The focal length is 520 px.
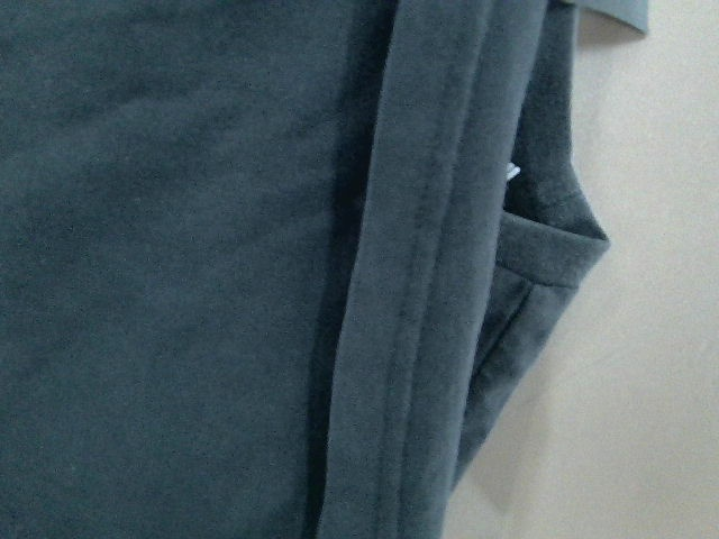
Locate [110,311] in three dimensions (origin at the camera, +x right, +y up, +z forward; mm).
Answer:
(-68, -12, 142)

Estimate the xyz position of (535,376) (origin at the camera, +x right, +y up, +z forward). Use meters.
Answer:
(0.056, -0.035, 0.166)

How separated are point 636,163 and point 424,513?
0.13 meters

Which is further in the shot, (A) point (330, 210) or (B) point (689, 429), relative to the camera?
(B) point (689, 429)

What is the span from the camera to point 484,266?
0.14 metres

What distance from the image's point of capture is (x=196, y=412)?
14.5 centimetres

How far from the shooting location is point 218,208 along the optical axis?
144mm

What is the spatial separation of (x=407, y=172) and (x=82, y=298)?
3.68 inches

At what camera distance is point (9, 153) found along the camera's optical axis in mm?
135

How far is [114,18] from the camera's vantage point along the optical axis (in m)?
0.14

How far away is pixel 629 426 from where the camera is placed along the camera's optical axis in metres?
0.17

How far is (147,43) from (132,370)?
0.293ft

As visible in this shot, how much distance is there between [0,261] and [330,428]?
3.87 inches

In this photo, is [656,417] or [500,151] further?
[656,417]

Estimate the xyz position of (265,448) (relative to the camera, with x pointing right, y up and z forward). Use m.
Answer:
(-0.027, -0.052, 0.149)

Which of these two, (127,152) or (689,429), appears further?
(689,429)

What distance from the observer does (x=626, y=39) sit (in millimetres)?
167

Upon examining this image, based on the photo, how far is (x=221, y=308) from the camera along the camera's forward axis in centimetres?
14.6

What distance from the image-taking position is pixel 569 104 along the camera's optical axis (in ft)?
0.51

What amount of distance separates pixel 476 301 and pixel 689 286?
0.09m

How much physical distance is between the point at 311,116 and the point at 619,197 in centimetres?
10.2
